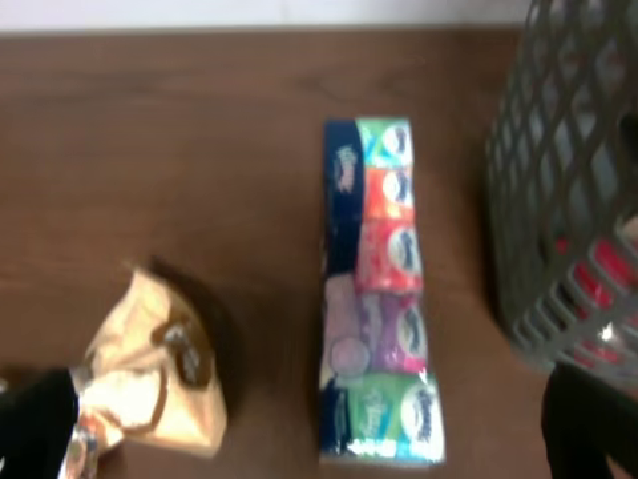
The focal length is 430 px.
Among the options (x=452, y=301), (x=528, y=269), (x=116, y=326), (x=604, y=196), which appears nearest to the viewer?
(x=604, y=196)

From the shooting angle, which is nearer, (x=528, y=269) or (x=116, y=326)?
(x=528, y=269)

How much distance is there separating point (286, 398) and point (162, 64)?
1.327 feet

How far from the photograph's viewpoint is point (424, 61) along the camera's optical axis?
0.499 metres

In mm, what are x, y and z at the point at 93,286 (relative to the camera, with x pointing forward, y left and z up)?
(356, 195, -41)

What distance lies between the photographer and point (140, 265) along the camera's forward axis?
0.367 meters

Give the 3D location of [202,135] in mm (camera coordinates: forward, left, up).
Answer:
(443, 122, 109)

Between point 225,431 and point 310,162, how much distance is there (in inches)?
9.94

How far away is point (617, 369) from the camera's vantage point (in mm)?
246

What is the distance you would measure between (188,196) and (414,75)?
0.924 feet

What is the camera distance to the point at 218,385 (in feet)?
1.047

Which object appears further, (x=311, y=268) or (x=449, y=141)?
(x=449, y=141)

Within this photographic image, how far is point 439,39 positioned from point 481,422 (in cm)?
41.8

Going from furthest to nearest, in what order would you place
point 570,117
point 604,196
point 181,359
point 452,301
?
point 452,301 > point 181,359 > point 570,117 > point 604,196

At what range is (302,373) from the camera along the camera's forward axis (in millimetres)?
326

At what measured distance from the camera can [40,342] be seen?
331mm

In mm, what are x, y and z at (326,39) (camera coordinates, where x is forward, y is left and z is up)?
(519, -8, 240)

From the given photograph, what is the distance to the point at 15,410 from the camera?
0.231ft

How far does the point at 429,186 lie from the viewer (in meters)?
0.414

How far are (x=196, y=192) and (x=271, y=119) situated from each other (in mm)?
116

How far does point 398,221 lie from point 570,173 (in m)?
0.125

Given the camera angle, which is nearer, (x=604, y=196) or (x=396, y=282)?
(x=604, y=196)

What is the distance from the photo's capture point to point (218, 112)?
45.9cm
